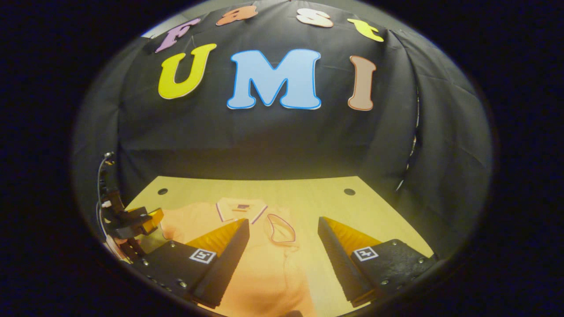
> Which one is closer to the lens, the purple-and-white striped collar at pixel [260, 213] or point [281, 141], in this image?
That's the purple-and-white striped collar at pixel [260, 213].
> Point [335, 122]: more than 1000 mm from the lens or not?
No.
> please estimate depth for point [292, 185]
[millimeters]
Depth: 602 mm.
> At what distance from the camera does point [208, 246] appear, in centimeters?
7.8 cm from the camera.
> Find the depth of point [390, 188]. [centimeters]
Estimated at 63.6 cm.
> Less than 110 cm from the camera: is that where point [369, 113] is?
Yes.
